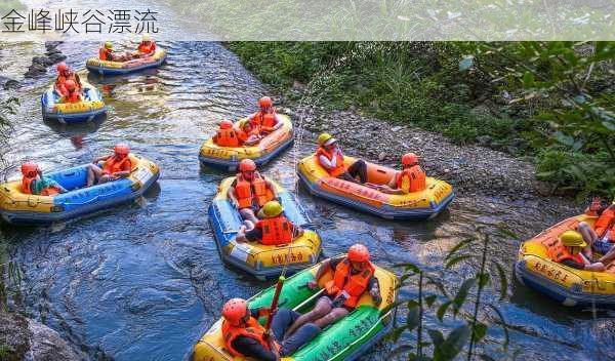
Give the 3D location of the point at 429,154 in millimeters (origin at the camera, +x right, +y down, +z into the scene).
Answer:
(2590, -553, 13102)

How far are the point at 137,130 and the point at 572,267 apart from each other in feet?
33.5

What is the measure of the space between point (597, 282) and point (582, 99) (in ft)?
21.8

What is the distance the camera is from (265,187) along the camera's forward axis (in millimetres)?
10695

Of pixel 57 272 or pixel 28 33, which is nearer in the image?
pixel 57 272

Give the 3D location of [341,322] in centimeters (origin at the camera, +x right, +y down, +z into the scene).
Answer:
(42, 172, 752)

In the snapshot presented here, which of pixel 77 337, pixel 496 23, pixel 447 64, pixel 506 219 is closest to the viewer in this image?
pixel 496 23

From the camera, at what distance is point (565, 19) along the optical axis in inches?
155

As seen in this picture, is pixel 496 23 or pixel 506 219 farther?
pixel 506 219

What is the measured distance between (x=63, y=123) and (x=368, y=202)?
27.5ft

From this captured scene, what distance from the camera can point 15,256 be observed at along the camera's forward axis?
9.84 metres

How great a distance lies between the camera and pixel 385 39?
16.9 m

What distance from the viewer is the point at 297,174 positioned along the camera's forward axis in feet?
40.6

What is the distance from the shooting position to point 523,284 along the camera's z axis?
9188 mm

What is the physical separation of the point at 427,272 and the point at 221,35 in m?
15.8

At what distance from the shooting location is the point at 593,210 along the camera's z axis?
9852 mm

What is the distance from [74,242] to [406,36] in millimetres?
10180

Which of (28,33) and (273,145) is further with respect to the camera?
(28,33)

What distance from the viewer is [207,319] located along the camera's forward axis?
333 inches

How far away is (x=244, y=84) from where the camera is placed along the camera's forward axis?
59.4 ft

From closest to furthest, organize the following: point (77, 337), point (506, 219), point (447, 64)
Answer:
1. point (77, 337)
2. point (506, 219)
3. point (447, 64)

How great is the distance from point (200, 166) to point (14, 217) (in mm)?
3877

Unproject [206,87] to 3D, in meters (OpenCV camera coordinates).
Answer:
(-2.90, -2.66, 17.77)
